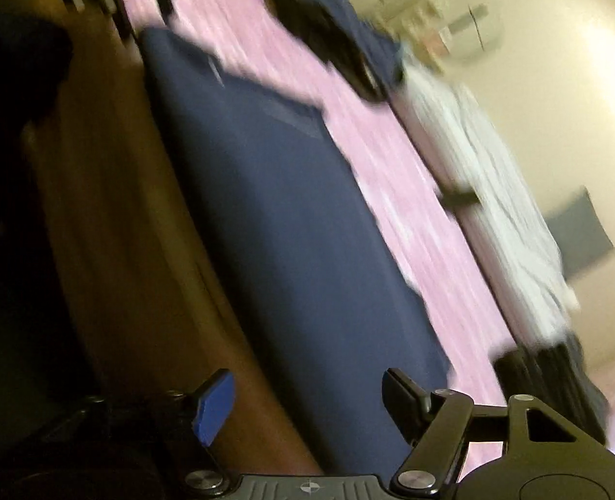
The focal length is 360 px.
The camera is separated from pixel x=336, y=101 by 2 feet.
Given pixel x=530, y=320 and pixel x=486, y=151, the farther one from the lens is pixel x=486, y=151.
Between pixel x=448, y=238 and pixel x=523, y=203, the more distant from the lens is pixel x=523, y=203.
